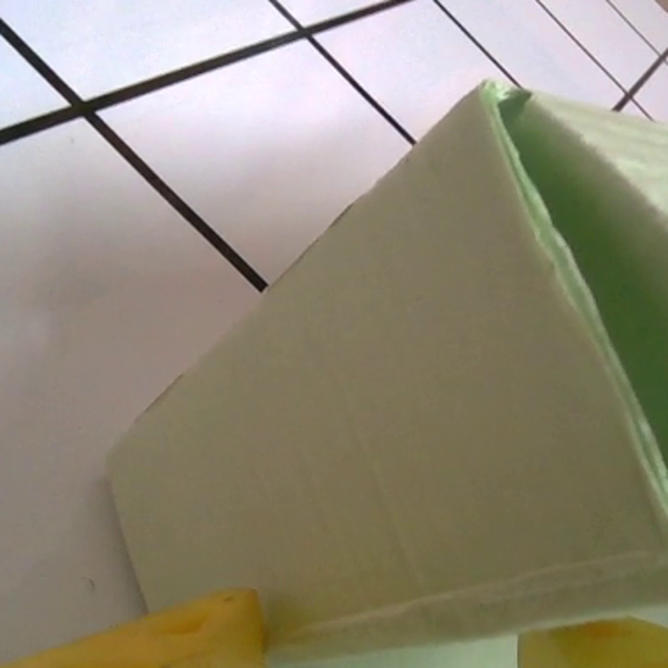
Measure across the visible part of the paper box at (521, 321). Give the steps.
True span ≈ 4.8 cm
Endpoints: (487, 84), (564, 621)
Apparent span = sqrt((564 - 487)^2 + (621 - 84)^2) = 542 px
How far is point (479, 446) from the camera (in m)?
0.065
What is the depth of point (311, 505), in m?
0.085
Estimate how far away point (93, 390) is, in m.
0.138
